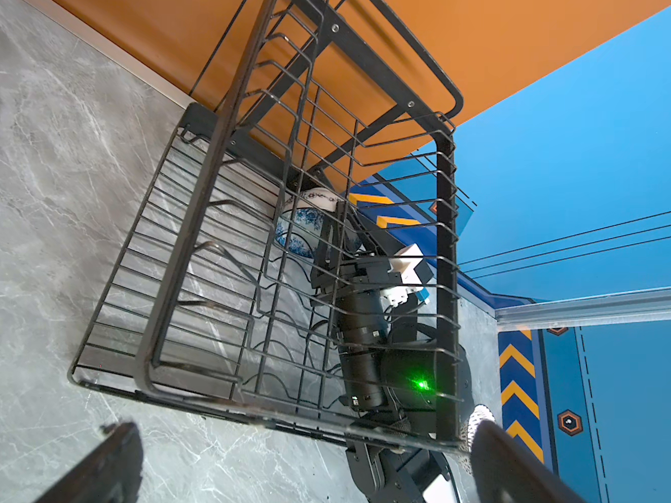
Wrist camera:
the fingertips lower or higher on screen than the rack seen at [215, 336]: lower
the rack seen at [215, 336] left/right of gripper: left
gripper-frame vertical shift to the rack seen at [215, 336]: 17.7 centimetres down
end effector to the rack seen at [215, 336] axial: 25.1 centimetres
